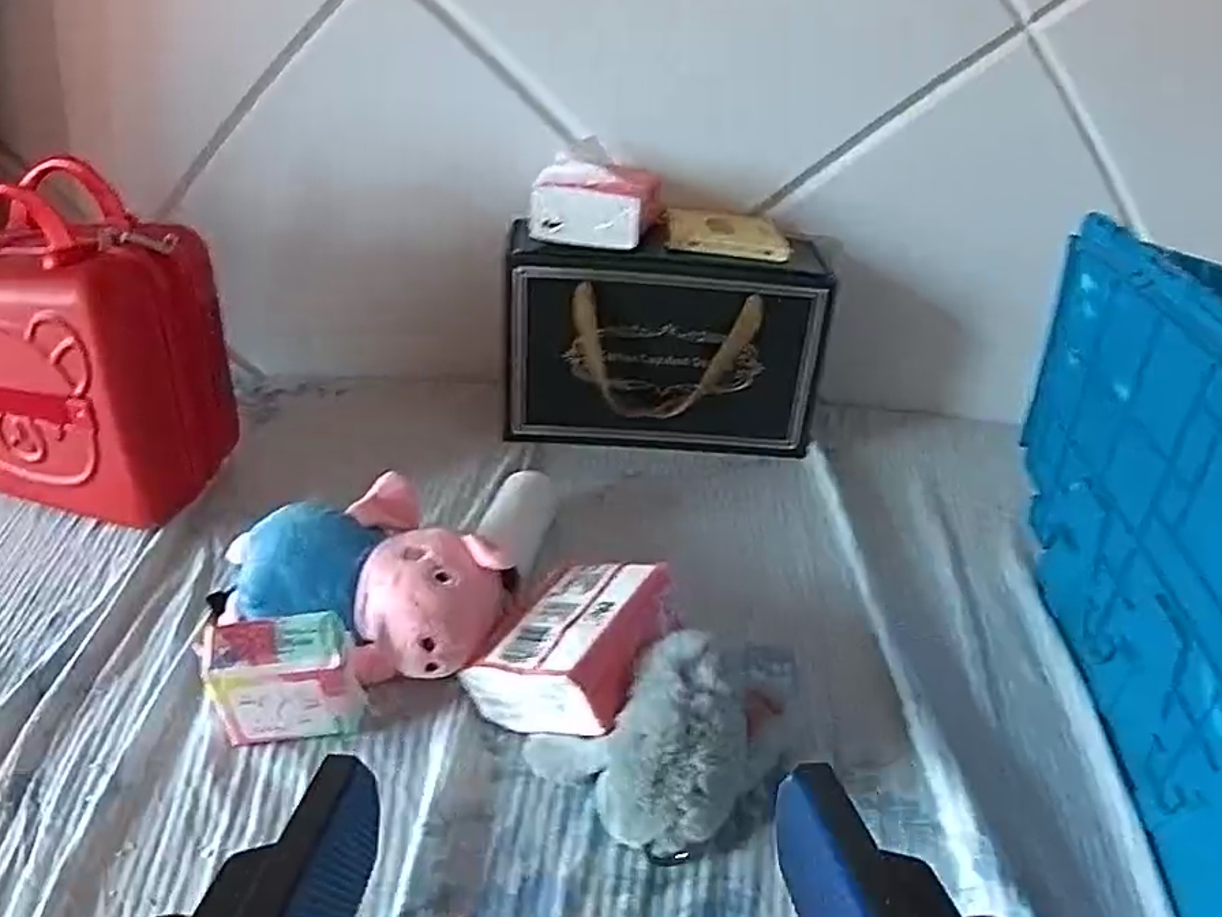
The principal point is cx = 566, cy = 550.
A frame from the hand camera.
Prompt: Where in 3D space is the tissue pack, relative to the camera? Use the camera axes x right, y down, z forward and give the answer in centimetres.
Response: 2.6, -29.2, 63.3

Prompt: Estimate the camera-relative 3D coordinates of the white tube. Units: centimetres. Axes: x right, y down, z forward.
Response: -3.1, -3.6, 61.1

